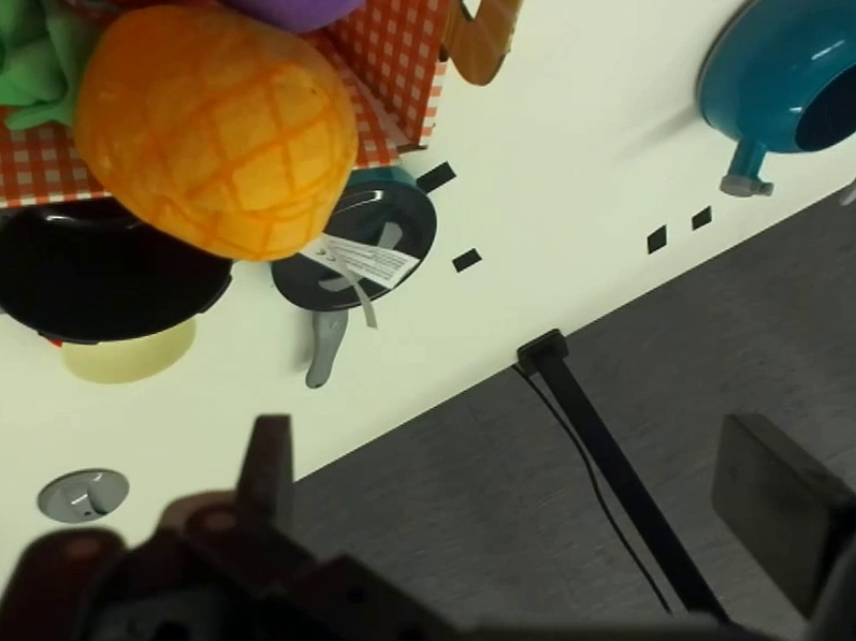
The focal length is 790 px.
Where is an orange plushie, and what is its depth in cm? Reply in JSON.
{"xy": [214, 118], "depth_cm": 24.8}
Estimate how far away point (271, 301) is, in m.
0.568
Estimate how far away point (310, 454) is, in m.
0.770
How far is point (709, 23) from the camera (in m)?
0.511
